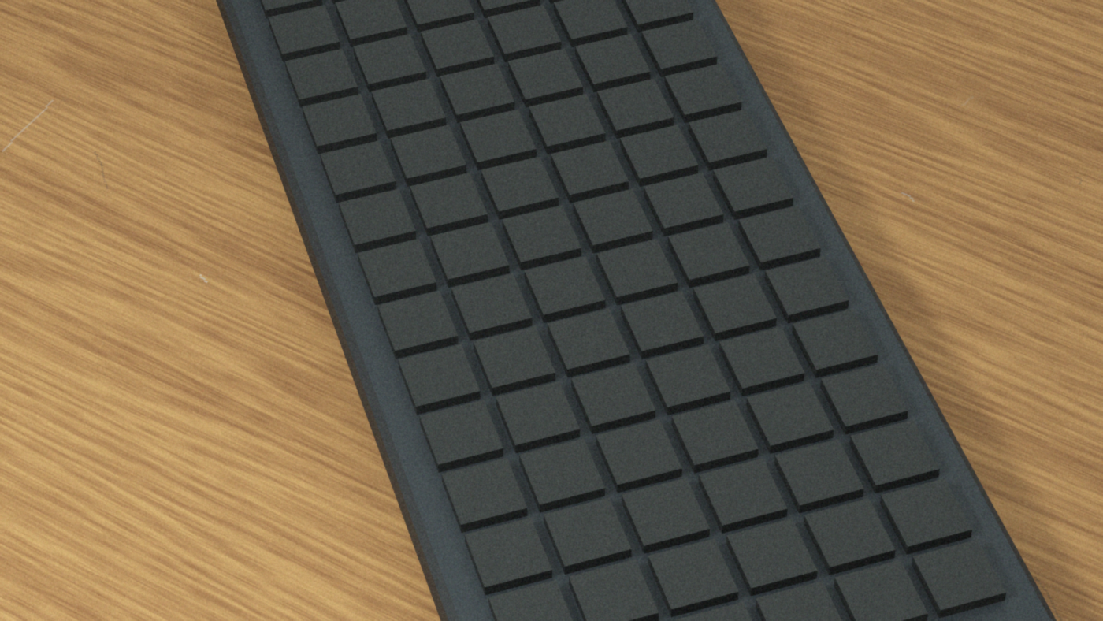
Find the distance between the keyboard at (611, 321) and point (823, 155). 3.8 in.
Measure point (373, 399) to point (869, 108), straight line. 6.9 in.
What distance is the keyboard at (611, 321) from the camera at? 27.1 in.
